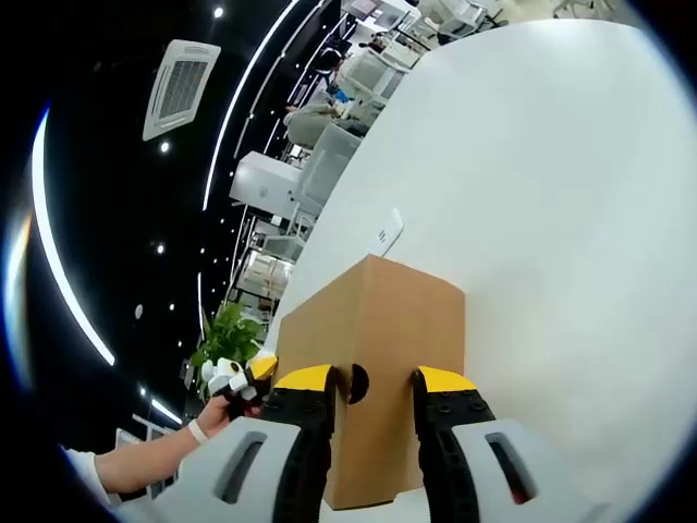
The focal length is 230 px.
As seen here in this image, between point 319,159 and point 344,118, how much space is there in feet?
5.845

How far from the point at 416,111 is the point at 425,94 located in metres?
0.055

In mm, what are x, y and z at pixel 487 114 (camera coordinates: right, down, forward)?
(147, -179, 200)

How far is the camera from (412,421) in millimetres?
109

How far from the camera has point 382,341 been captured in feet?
0.388

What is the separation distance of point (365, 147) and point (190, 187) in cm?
398.4

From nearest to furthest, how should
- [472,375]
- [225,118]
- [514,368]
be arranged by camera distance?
1. [514,368]
2. [472,375]
3. [225,118]

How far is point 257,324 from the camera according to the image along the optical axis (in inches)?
28.16

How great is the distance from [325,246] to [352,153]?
562 mm

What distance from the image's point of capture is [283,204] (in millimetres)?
5009

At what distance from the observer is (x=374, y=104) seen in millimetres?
1893

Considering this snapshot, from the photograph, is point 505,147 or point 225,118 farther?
point 225,118

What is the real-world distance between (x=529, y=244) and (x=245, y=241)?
6.044 metres

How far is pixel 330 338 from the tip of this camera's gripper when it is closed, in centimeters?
3.8

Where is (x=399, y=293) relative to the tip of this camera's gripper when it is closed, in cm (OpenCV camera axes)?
(1.0, -3.9, 0.8)

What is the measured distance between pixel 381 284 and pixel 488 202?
0.130 m

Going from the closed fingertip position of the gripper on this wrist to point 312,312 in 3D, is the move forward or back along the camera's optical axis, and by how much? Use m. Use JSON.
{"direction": "forward", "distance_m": 0.077}

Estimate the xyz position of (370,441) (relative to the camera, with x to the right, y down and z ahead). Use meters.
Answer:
(0.004, 0.092, 0.094)

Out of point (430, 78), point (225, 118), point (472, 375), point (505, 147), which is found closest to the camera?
point (472, 375)

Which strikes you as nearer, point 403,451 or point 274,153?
point 403,451

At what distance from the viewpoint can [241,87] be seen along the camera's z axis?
2.734m

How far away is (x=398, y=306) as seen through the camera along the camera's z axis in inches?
5.17

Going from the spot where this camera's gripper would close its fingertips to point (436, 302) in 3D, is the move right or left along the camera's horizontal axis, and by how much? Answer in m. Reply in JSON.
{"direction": "right", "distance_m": 0.038}

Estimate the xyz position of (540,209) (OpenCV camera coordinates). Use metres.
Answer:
(0.129, -0.041, 0.128)

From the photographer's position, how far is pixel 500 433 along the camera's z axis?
4.7 cm

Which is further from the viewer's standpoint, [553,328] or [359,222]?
[359,222]

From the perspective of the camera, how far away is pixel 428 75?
1.325 feet
